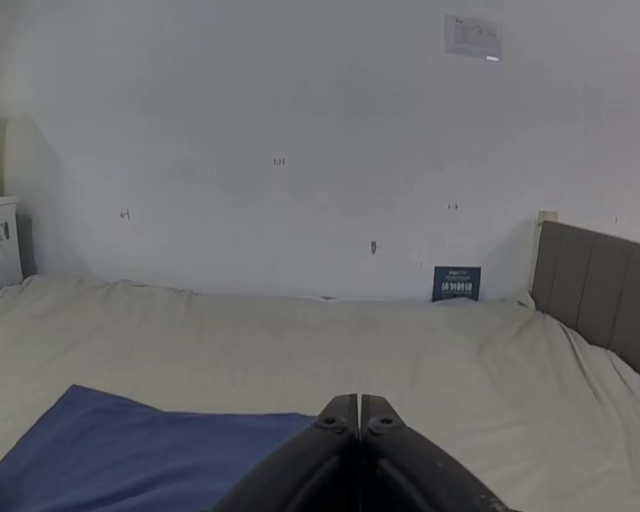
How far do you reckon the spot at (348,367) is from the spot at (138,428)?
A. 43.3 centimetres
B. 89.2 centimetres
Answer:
A.
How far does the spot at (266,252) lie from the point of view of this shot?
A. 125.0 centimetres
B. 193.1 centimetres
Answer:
A.
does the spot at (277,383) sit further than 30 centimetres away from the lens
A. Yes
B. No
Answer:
A.
